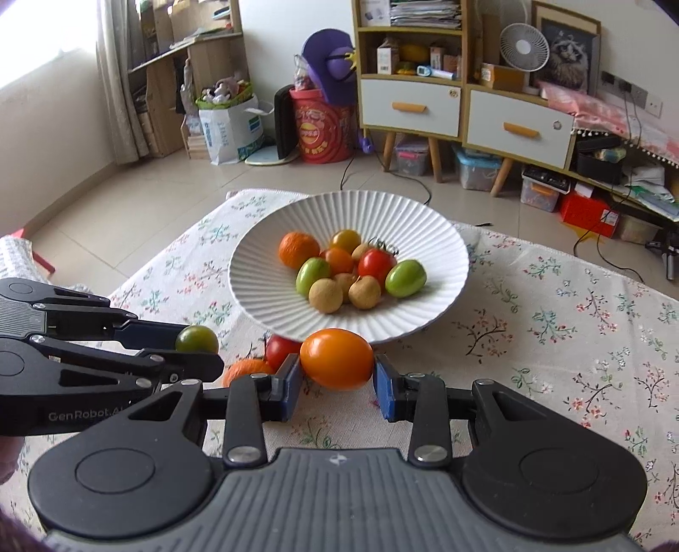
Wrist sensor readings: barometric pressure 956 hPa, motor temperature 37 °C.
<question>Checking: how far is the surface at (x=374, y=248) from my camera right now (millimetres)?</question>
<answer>281 mm</answer>
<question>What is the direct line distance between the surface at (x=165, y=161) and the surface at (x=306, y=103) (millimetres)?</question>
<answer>1097 mm</answer>
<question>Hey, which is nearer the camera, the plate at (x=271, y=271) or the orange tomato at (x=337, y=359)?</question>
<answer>the orange tomato</answer>
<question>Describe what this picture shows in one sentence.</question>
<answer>A black gripper holds a small orange fruit or tomato above a table with a floral cloth, in front of a dish of mixed small produce, while a second gripper at the left holds a green one.</answer>
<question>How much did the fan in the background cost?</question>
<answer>I can't tell its price from the photo.</answer>
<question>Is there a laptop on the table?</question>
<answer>No, there is no laptop on the table.</answer>
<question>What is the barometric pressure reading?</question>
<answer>956 hPa.</answer>
